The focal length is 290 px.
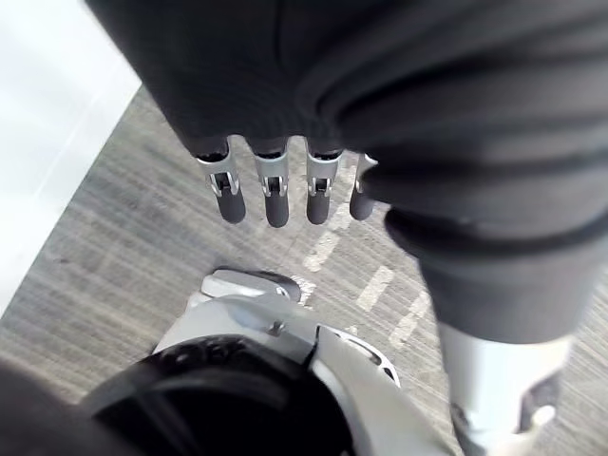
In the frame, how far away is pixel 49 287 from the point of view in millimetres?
551

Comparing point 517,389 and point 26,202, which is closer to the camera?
point 517,389

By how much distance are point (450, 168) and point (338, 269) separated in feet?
1.922

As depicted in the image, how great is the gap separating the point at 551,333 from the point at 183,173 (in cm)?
61.0

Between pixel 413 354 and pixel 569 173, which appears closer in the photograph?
pixel 569 173

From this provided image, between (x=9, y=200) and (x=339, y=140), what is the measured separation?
1.849ft

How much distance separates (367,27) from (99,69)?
528 mm

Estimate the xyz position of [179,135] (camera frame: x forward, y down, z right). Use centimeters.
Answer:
(10.1, -3.5, -4.7)

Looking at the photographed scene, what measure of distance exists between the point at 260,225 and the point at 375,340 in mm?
367

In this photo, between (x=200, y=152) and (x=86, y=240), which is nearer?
(x=200, y=152)

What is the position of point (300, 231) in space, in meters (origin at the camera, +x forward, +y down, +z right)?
(0.613, -0.010, -0.027)

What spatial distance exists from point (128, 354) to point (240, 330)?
66.7 cm

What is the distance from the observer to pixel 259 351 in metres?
0.063

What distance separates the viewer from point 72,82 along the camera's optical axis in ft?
1.264

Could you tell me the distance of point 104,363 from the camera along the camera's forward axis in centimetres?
57.9

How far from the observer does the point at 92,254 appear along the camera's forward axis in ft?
1.828

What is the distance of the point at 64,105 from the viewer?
397 mm

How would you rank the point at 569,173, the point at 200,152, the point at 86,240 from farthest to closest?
the point at 86,240 → the point at 200,152 → the point at 569,173

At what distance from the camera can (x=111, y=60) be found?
425mm

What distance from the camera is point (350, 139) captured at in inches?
2.53

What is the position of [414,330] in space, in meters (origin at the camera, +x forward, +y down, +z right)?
(0.671, 0.218, 0.235)

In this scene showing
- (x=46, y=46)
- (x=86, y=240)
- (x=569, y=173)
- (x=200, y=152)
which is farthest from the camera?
(x=86, y=240)

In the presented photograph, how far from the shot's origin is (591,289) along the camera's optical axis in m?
0.062
